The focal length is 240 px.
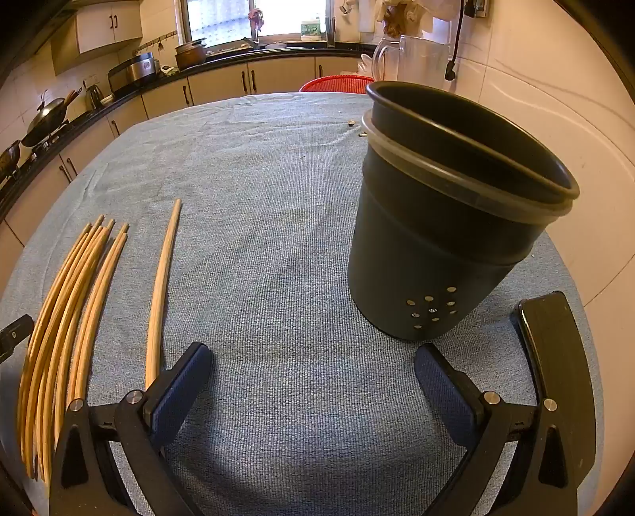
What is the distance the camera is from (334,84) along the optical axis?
2.182 ft

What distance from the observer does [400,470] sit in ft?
0.25

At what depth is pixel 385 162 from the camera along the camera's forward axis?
60 millimetres

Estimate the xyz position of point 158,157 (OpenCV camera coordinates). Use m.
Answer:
(-0.199, -0.152, 0.243)

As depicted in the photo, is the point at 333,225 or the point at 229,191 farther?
the point at 229,191

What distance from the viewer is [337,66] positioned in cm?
94.9

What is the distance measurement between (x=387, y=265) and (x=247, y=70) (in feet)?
4.80

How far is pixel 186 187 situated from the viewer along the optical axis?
0.635ft

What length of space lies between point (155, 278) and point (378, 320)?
134 millimetres

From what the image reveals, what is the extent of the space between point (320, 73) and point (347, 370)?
1438 mm

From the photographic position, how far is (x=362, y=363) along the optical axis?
0.354 ft

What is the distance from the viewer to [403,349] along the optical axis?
0.11 meters

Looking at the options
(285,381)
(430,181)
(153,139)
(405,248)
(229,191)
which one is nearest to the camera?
(430,181)

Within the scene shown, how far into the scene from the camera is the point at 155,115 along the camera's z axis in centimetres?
106.6

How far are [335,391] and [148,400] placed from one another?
0.08 metres

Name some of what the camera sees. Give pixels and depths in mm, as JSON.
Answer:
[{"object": "single chopstick", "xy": [161, 294], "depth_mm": 125}, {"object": "dark grey utensil holder", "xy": [449, 222], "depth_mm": 54}]

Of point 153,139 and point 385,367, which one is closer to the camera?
point 385,367

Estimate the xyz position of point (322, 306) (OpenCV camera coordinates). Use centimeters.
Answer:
(0.5, 1.6, 12.6)
